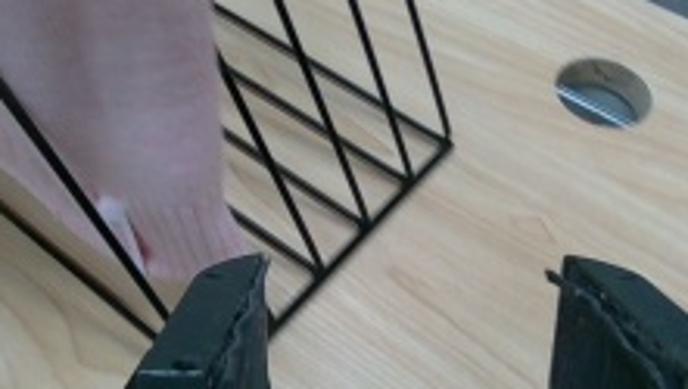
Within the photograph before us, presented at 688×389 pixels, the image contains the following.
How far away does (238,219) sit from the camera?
29.4 cm

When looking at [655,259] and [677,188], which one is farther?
[677,188]

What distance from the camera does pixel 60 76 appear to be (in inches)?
7.28

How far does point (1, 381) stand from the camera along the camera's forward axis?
248 millimetres

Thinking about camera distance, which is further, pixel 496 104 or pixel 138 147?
pixel 496 104

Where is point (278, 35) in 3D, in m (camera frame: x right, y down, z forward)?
(-0.034, -0.083, 0.369)

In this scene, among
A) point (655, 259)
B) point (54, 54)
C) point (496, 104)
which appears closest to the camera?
point (54, 54)

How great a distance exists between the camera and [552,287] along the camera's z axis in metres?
0.279

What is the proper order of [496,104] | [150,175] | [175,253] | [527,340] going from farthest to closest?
[496,104] → [527,340] → [175,253] → [150,175]

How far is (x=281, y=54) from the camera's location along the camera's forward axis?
0.359 m

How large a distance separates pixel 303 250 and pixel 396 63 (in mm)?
124

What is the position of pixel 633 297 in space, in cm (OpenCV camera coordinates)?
(3.6, 1.3, 8.2)

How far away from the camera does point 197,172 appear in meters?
0.204

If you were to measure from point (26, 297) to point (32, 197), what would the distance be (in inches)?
1.98

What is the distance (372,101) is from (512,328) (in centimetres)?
13.3

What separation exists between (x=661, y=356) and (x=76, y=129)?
0.171 m

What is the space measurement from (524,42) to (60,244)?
0.255m

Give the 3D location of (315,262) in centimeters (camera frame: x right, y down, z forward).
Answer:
(-1.1, 2.9, 27.6)

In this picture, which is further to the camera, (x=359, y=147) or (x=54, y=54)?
(x=359, y=147)

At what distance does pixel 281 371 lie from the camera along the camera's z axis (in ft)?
0.830

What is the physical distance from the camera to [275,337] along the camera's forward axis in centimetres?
26.1

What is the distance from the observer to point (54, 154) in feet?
0.657

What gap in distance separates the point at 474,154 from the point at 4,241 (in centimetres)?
21.2
